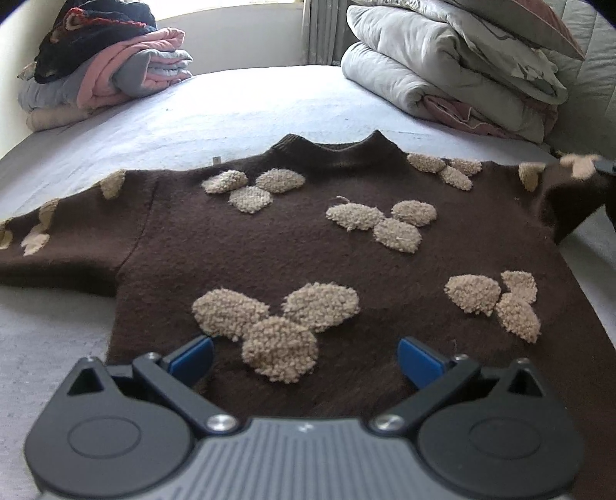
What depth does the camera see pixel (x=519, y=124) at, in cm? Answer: 49.9cm
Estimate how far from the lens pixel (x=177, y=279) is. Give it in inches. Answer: 7.2in
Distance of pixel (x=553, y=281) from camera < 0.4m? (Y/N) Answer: Y
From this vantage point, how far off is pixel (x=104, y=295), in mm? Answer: 181mm
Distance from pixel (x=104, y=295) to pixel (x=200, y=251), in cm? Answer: 8.6cm
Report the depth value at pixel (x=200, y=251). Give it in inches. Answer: 8.0in
